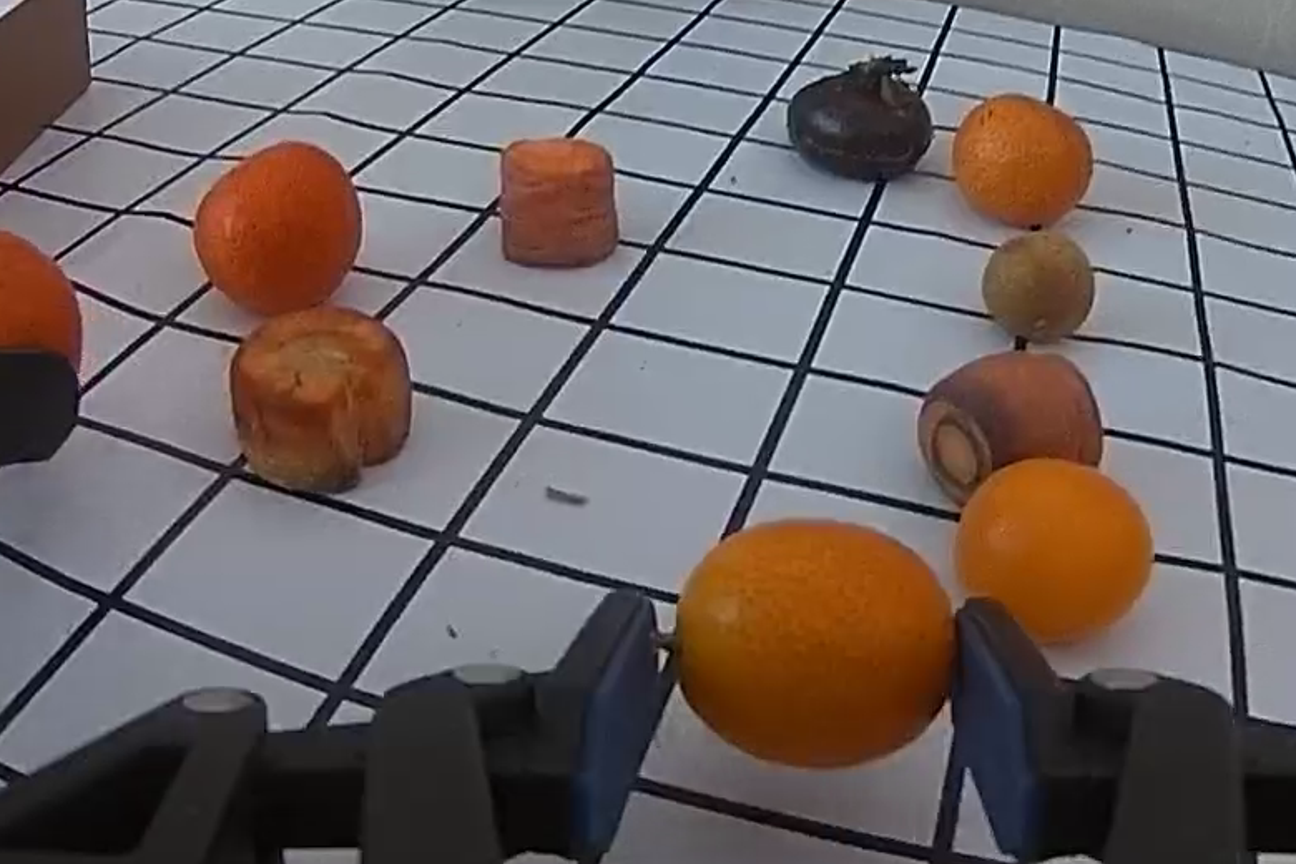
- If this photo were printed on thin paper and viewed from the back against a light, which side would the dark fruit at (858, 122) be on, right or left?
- Left
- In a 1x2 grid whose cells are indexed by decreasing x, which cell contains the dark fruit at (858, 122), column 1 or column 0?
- Column 0
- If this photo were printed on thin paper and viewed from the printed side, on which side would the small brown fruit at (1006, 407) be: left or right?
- Right
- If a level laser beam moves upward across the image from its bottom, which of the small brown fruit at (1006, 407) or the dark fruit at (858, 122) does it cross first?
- The small brown fruit
